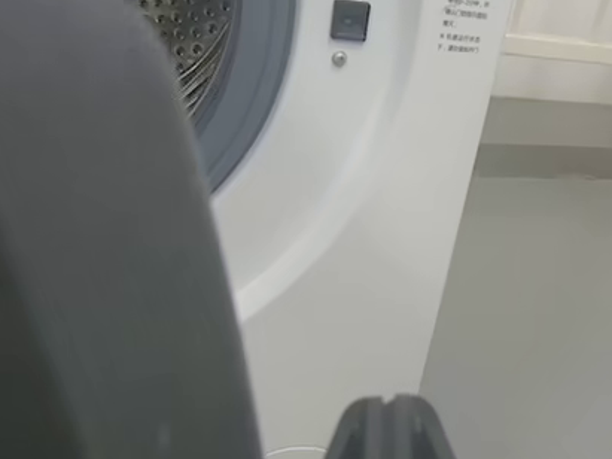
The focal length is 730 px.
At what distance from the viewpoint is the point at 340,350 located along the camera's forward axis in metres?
0.533

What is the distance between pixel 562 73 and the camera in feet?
5.181

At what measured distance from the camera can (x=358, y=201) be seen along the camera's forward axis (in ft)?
1.548

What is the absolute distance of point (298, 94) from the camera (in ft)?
1.449

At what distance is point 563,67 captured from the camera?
1.581 meters

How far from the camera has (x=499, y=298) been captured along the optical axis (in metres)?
1.045

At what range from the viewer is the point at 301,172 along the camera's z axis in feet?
1.534

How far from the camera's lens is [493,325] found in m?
0.982

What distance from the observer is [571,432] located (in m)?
0.809
